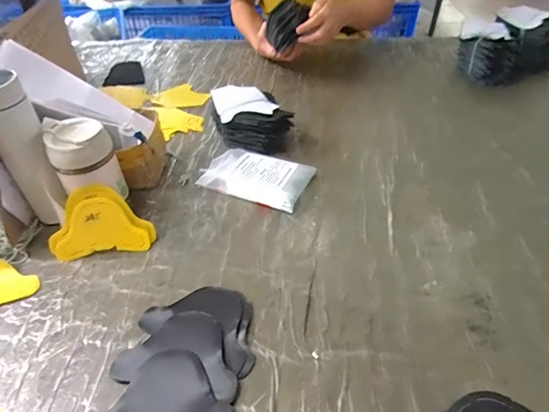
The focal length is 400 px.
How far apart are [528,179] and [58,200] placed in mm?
733

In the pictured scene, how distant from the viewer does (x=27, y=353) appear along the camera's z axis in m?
0.467

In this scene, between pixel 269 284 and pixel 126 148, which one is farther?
pixel 126 148

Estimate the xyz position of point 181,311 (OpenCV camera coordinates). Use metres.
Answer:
(-0.115, 0.130, 0.491)

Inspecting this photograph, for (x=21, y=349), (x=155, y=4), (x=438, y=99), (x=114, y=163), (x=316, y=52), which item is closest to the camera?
(x=21, y=349)

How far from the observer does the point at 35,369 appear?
17.72 inches

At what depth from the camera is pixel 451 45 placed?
40.35 inches

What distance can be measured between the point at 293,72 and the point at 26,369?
0.807 m

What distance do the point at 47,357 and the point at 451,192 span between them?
0.608 metres

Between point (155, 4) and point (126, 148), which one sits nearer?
point (126, 148)

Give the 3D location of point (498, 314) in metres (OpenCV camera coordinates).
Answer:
(0.268, 0.130, 0.476)

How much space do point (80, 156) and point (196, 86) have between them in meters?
0.486

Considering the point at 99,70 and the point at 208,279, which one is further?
the point at 99,70

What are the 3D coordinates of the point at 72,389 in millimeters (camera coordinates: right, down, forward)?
(-220, 200, 433)

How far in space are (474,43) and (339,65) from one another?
30.1 centimetres

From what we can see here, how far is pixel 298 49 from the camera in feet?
2.971

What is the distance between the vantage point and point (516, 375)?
1.382ft

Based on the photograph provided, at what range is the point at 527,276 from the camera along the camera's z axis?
0.509 m

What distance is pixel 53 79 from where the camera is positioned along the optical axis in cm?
65.0

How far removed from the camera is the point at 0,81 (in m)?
0.492

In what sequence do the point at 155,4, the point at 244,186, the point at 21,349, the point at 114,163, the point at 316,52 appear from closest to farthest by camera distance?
the point at 21,349 < the point at 114,163 < the point at 244,186 < the point at 316,52 < the point at 155,4

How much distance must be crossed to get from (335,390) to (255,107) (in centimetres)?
48.3

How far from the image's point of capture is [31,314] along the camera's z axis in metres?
0.505
